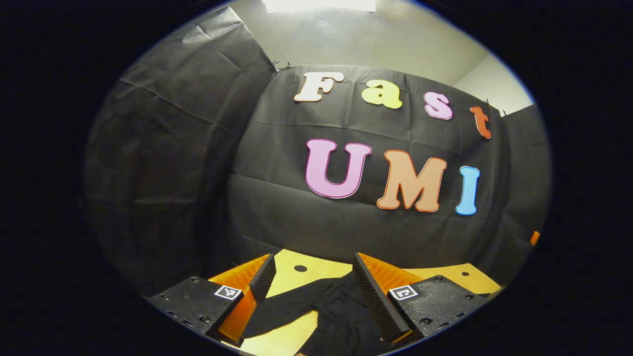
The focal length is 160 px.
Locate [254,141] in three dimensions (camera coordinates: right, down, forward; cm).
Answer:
(-33.1, -23.3, 78.0)

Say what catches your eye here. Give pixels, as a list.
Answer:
- black garment (341, 311)

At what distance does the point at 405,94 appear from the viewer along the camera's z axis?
2.312 ft

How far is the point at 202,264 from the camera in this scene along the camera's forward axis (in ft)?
1.59

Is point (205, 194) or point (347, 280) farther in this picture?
point (205, 194)

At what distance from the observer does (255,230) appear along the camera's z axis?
69.6 centimetres

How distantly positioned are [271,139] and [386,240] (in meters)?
0.81

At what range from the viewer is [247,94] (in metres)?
0.73

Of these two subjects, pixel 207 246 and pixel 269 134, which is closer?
pixel 207 246

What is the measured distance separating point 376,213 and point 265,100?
0.99m

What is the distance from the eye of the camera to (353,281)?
1.324 ft

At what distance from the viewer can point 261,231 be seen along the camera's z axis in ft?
2.27

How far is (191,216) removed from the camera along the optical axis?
47.5 cm

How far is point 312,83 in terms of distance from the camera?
83.7cm

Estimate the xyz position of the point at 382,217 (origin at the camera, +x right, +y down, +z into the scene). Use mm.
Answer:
(295, 195, 640)

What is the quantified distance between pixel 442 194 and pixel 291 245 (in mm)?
800

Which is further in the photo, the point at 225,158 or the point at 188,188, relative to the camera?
the point at 225,158

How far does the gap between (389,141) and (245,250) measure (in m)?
0.97
